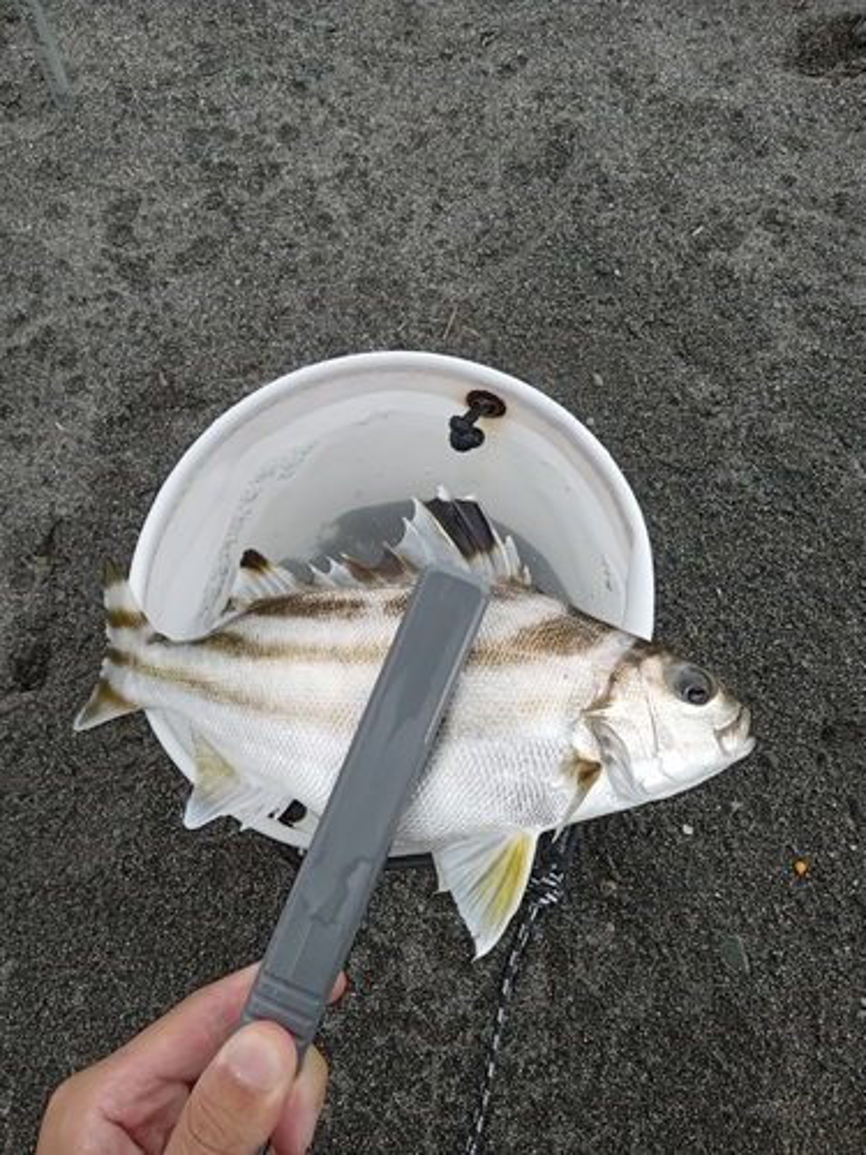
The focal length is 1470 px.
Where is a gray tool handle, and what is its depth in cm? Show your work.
Location: (368, 805)
Edge pixels: (275, 1022), (460, 574)
Span in the image = √((460 − 275)² + (1022 − 574)²) = 485 px
Real span ≈ 16.3 cm
Depth = focal length × real span ÷ span in the image = 1470 × 16.3 ÷ 485 = 49.4 cm
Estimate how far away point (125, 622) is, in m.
0.556
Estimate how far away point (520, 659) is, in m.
0.530
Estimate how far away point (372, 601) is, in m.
0.555
